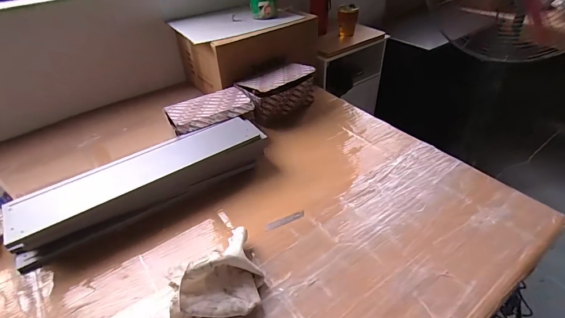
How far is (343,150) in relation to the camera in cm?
99.9

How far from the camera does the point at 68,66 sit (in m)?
1.224

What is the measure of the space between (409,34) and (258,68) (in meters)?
1.065

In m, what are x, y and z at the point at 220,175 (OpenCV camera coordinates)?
(-0.167, 0.044, 0.881)

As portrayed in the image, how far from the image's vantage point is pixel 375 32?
1511 mm

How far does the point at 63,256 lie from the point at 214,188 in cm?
36.4

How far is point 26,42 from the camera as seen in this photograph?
3.566 ft

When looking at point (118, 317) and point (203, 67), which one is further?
point (203, 67)

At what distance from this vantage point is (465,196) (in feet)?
2.596

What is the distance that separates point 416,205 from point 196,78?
91.6 centimetres

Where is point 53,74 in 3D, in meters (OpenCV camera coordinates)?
(-0.834, -0.307, 1.185)

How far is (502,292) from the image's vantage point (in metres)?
0.600

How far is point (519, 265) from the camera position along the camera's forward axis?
64.3cm

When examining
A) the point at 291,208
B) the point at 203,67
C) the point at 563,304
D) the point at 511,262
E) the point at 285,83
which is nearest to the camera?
the point at 511,262

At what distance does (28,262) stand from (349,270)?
672 millimetres

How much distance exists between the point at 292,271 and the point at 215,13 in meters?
0.995

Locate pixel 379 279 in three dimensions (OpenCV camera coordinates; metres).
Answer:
(0.186, 0.229, 0.622)

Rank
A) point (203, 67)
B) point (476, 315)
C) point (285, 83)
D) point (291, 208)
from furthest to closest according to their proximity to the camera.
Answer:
1. point (203, 67)
2. point (285, 83)
3. point (291, 208)
4. point (476, 315)

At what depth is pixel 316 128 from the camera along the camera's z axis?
3.431 ft

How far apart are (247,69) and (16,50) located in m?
0.756

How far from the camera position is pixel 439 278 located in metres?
0.622

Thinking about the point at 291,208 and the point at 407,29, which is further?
the point at 407,29
